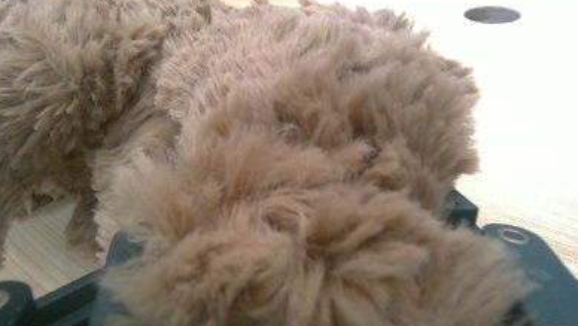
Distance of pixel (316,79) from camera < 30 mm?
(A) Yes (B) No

B

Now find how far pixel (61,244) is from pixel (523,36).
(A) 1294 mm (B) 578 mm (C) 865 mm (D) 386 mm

D

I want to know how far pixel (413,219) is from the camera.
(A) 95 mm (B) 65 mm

B

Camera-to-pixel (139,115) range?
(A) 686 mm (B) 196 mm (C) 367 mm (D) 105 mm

D

